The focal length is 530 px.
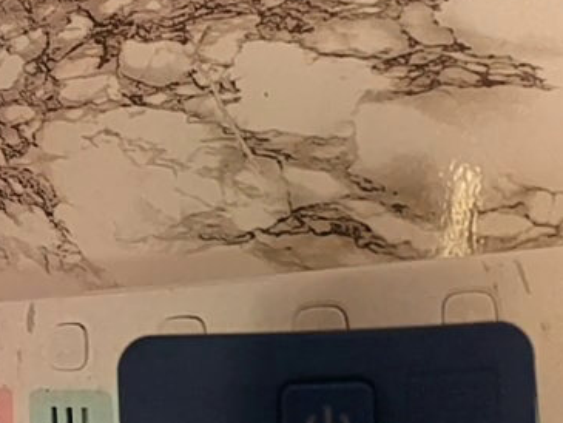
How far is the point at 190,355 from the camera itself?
7.0cm

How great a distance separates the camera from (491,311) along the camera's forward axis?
133 mm

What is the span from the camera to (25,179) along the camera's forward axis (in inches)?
8.81

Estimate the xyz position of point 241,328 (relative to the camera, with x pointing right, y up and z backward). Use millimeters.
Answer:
(-12, -33, -150)

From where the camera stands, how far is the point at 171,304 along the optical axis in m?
0.156

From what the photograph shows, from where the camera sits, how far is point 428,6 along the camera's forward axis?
0.670 ft

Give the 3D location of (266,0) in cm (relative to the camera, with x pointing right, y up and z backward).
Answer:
(-0.7, 9.2, -22.2)

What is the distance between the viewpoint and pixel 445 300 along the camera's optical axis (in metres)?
0.139

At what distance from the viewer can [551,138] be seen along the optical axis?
177mm

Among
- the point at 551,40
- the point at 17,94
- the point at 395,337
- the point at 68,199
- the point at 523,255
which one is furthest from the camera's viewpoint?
the point at 17,94

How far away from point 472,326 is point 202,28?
0.639ft

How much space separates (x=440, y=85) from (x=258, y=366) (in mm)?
155

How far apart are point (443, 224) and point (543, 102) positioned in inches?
2.49

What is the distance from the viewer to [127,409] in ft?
0.227

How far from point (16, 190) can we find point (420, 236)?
0.577 ft

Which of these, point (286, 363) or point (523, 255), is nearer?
point (286, 363)

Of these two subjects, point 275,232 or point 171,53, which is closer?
point 275,232

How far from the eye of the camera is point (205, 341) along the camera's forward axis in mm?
71

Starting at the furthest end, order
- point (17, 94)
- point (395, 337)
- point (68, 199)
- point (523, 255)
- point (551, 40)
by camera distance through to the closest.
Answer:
point (17, 94), point (68, 199), point (551, 40), point (523, 255), point (395, 337)

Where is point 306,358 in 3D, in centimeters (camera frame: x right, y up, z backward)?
(0.3, -1.9, -6.8)

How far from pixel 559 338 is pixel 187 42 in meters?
0.186

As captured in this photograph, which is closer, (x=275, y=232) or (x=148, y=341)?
(x=148, y=341)

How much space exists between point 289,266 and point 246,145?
50mm
